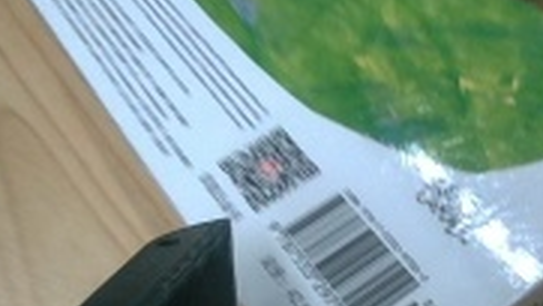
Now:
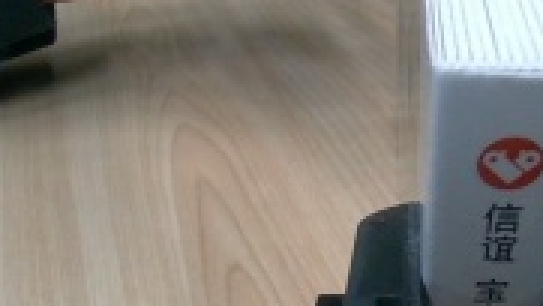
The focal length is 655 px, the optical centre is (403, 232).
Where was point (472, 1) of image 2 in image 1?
out of view
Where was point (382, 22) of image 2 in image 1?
out of view
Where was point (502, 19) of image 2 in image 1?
out of view
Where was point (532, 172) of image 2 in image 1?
moved
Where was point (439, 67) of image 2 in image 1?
moved
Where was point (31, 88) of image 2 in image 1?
out of view
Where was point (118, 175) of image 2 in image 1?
out of view
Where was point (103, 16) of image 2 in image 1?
out of view
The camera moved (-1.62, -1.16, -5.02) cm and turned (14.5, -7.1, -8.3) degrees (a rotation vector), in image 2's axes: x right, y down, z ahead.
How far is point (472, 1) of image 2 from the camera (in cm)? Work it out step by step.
Same point in image 1: out of view, so can't triangulate
Depth by eye ≈ 6.8 cm
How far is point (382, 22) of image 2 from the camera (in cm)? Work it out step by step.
Same point in image 1: out of view, so can't triangulate
Depth by eye ≈ 33.3 cm
